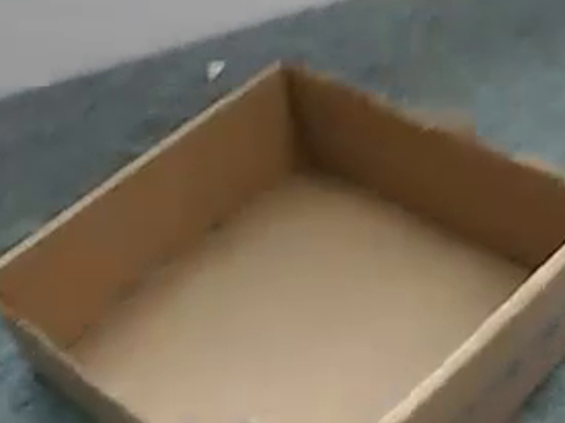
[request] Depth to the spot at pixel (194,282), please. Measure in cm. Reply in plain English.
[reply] Relative to the camera, the spot at pixel (194,282) sits at a depth of 36.7 centimetres.
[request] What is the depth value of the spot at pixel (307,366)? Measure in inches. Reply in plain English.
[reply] From the viewpoint of this photo, the spot at pixel (307,366) is 12.9 inches away.
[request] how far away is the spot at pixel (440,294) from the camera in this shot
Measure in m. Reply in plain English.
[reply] From the lens, the spot at pixel (440,294) is about 0.344 metres away.
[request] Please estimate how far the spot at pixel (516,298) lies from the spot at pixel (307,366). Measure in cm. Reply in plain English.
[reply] Straight-line distance, the spot at pixel (516,298) to the spot at pixel (307,366): 9.0 centimetres.
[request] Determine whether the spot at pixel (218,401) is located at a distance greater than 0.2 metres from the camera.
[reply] yes
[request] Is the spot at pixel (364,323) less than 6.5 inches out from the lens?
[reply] no
